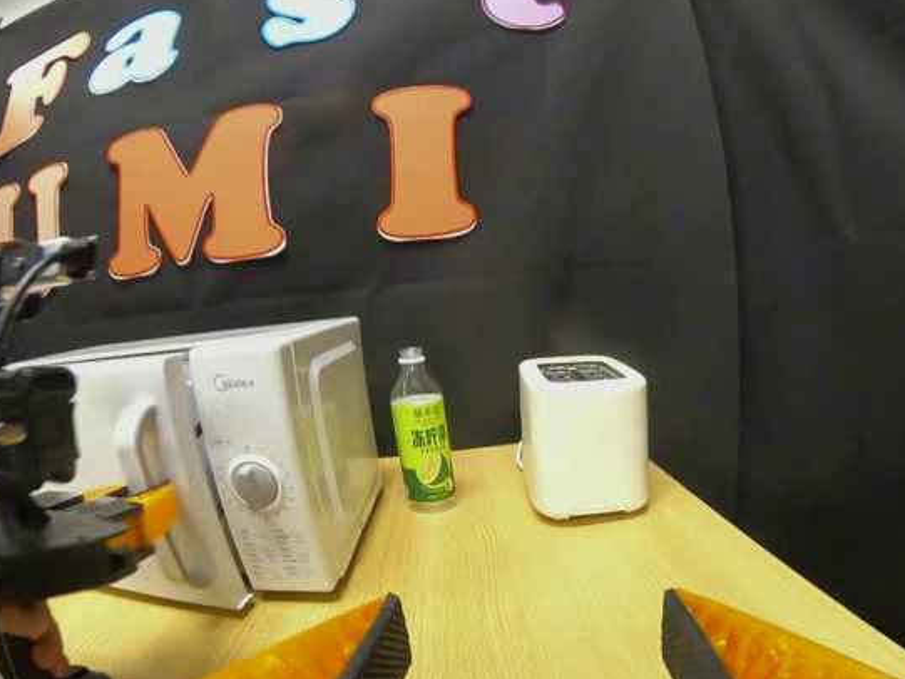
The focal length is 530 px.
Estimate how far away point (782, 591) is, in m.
0.34
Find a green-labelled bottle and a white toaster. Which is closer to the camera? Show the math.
Green-labelled bottle: at (420, 433), depth ~ 57.4 cm
White toaster: at (586, 433), depth ~ 50.4 cm
Compare the depths: 50.4 < 57.4
Answer: white toaster
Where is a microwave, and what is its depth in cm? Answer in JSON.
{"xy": [283, 450], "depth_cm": 36.3}
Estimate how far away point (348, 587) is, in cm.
41.4
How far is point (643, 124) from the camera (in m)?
0.84
